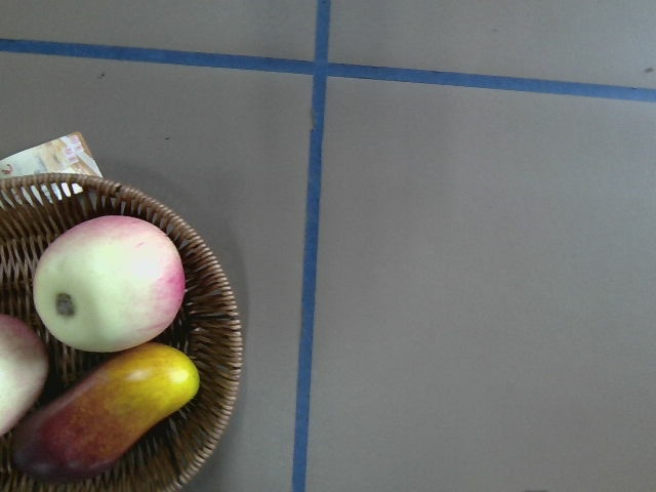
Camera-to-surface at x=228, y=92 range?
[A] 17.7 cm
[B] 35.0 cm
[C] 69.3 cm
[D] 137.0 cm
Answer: B
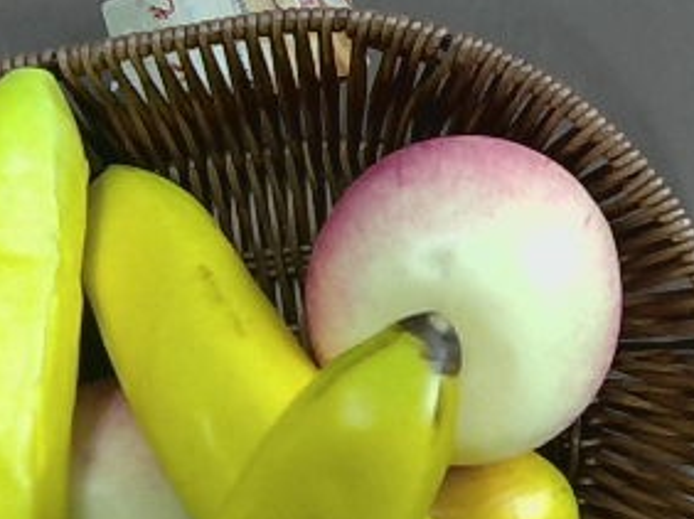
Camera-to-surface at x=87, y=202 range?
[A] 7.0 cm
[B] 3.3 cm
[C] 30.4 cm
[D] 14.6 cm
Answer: C
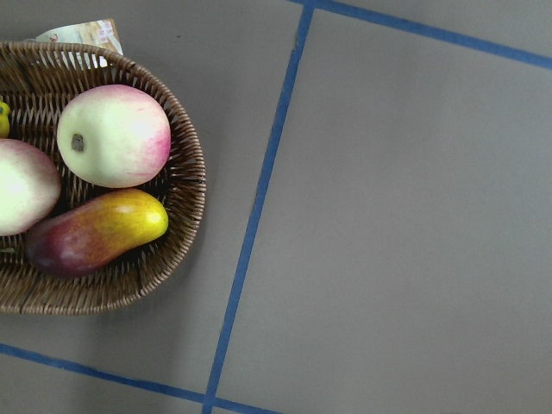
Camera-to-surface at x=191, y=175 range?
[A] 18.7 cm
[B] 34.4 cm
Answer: B
